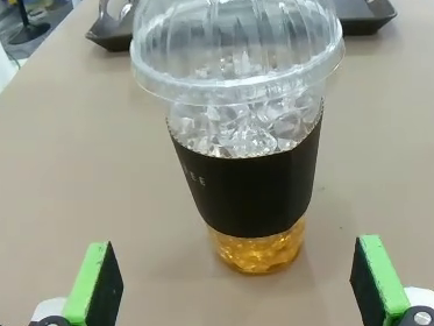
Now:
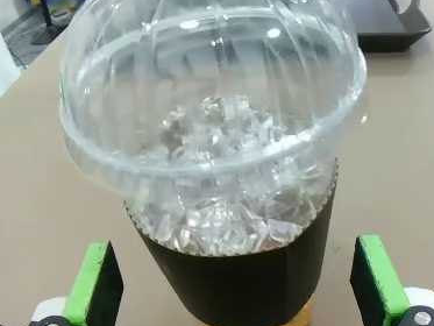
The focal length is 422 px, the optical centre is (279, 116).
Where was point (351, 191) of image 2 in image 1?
[331, 146]
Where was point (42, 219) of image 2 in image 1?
[64, 182]
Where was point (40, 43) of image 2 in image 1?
[18, 42]
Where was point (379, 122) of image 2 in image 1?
[352, 92]
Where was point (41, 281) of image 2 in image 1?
[69, 231]
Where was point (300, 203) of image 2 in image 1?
[299, 119]
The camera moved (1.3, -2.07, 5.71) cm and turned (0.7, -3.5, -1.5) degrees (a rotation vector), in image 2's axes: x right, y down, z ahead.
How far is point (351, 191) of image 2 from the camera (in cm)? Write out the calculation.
In image 1: (331, 146)
Lens distortion: small
Without the rotation = (331, 146) rotated by (-0.7, 3.5, 1.5) degrees = (357, 153)
Parallax in y = 153 − 191 = -38 px
Pixels from centre = 153 − 116 = 37 px
Depth = (focal length × move down − pixels from centre × move ahead) ÷ parallax = (422 × (-2.07) − 37 × 5.71) ÷ (-38) = (-873.54 − 211.27) ÷ (-38) = -1084.81 ÷ (-38) = 28.5 cm
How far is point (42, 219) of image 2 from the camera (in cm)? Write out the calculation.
In image 1: (64, 182)
Lens distortion: too large to triangulate
Depth by eye ≈ 26.7 cm
